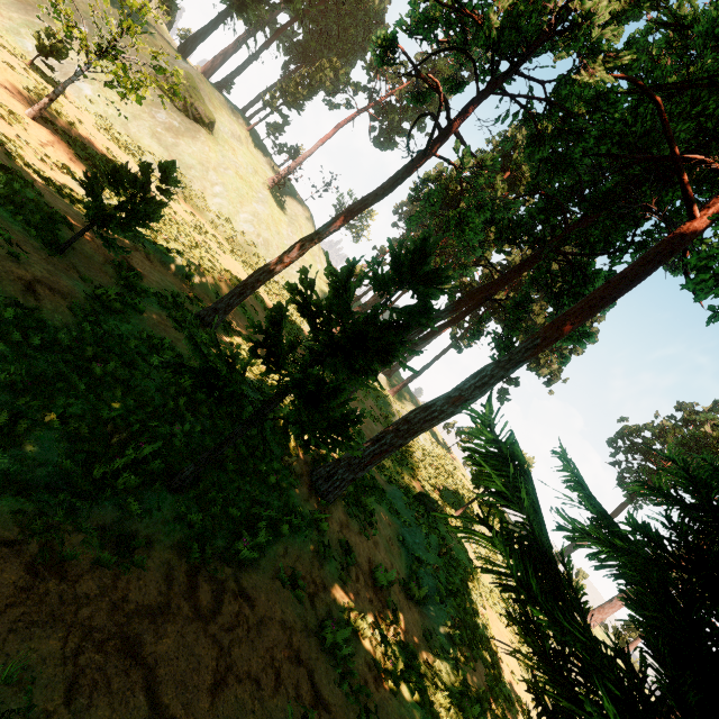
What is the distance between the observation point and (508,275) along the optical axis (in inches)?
668

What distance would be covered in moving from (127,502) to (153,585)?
4.09 feet

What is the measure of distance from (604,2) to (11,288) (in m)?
14.6

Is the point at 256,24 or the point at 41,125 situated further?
the point at 256,24

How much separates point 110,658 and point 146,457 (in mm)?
2883

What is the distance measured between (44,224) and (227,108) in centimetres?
5197

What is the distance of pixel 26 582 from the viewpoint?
4039 mm

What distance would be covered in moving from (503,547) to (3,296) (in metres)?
8.92

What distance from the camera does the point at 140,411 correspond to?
7297 millimetres

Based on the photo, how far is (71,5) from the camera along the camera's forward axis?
31.7 metres

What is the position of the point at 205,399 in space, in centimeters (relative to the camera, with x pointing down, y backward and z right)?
(97, -874, -376)

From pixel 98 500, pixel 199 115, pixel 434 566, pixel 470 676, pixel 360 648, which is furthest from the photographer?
pixel 199 115

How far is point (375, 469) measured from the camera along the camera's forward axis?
18953 mm

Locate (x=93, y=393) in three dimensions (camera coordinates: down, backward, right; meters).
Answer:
(0.64, -6.70, -4.95)

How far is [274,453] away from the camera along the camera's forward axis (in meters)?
9.39

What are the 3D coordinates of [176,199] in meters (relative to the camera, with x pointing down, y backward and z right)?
(-12.89, -28.95, -14.70)

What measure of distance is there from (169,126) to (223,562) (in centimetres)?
4155

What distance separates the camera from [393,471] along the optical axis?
2100 cm

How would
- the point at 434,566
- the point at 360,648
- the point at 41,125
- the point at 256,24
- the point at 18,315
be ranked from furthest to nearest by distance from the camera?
the point at 256,24 → the point at 41,125 → the point at 434,566 → the point at 360,648 → the point at 18,315

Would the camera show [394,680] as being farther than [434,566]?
No

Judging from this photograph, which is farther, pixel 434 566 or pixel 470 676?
pixel 434 566

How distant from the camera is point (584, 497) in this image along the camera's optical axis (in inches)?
102

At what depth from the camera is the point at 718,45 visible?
33.2ft
